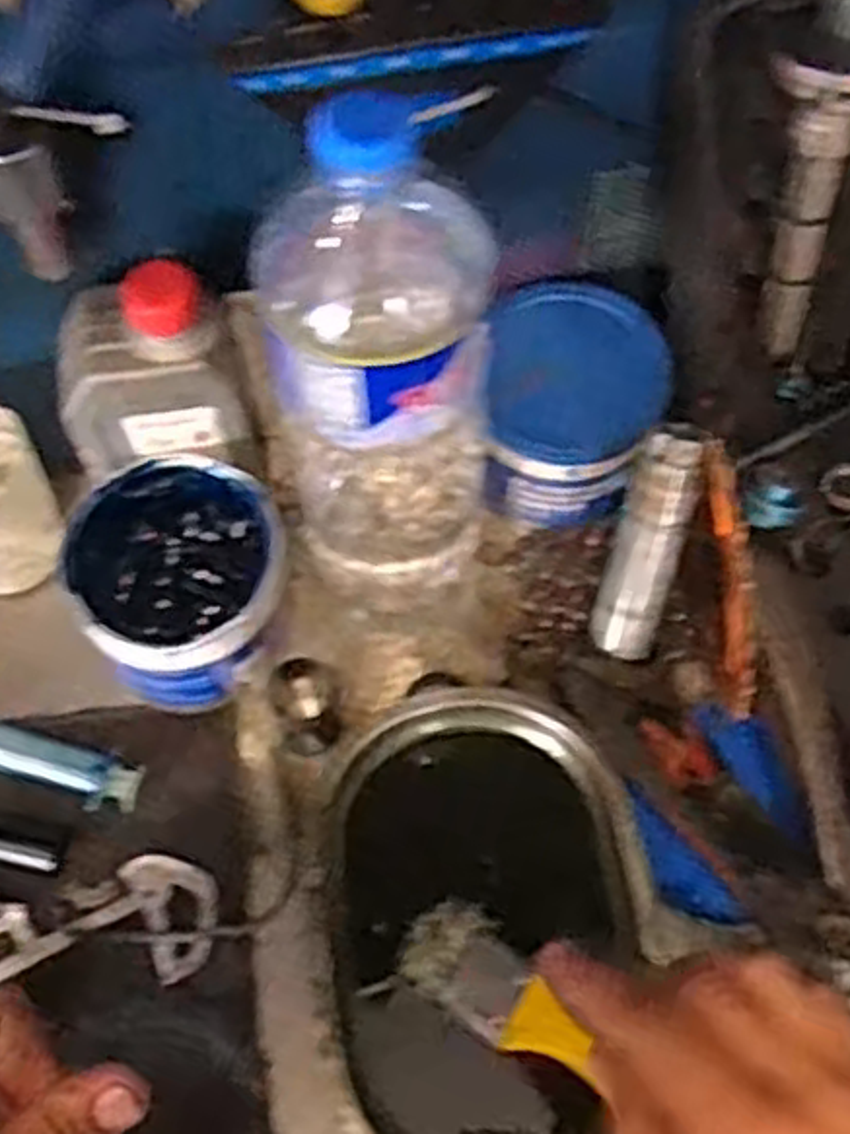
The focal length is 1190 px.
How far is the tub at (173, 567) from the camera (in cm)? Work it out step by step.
Opposite edges: (176, 454), (176, 713)
True size ≈ 12.9 cm
Size in the image = 713 − 454 = 259 px
Depth = focal length × true size ÷ size in the image = 1190 × 12.9 ÷ 259 = 59.3 cm
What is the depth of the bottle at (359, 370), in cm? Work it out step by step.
Opposite edges: (381, 92), (356, 584)
True size ≈ 21.4 cm
Size in the image = √((381 − 356)² + (584 − 92)²) = 493 px
Depth = focal length × true size ÷ size in the image = 1190 × 21.4 ÷ 493 = 51.7 cm
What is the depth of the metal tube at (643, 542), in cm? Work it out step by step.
Opposite edges: (682, 424), (612, 658)
True size ≈ 11.6 cm
Size in the image = √((682 − 612)² + (658 − 424)²) = 244 px
Depth = focal length × true size ÷ size in the image = 1190 × 11.6 ÷ 244 = 56.6 cm
